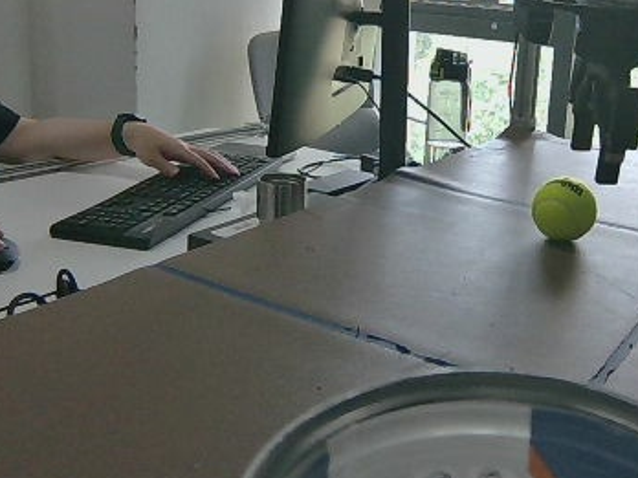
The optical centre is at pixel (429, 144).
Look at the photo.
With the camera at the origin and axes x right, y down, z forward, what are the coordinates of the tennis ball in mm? (137, 59, 860)
